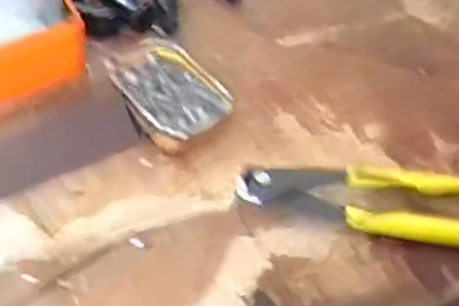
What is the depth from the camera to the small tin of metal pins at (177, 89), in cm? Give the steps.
Edge pixels: (137, 43), (202, 137)
Real span parallel to the image plane ≈ 8.1 cm
Span in the image = √((202 - 137)² + (137 - 43)²) = 114 px
Focal length ≈ 780 px
Depth = focal length × real span / span in the image = 780 × 8.1 / 114 = 55.4 cm
